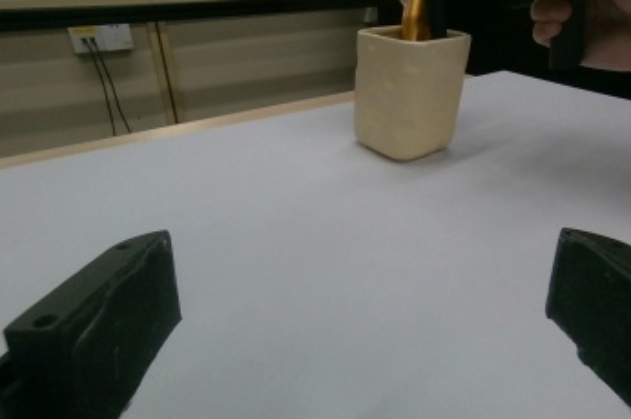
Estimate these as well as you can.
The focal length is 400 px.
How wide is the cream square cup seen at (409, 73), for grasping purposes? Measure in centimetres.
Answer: It measures about 9.4 centimetres.
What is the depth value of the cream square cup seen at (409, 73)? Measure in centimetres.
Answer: 32.8 centimetres.
